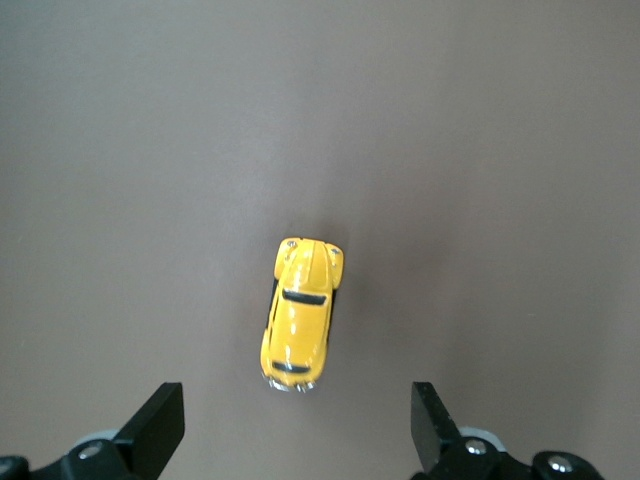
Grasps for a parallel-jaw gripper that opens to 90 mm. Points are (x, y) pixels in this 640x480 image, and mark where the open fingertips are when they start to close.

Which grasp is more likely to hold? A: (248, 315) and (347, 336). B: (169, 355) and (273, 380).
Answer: A

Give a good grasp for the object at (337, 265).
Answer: [[254, 310], [342, 324]]

